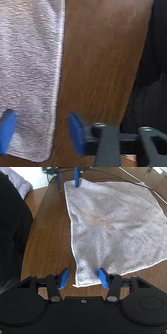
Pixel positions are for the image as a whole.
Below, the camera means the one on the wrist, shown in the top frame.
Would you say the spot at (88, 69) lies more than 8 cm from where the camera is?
Yes
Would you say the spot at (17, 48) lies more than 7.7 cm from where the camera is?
Yes
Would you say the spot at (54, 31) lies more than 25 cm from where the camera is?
No
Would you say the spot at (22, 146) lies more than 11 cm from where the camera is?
Yes
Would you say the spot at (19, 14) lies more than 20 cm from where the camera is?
No
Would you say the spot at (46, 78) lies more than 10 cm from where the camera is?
Yes
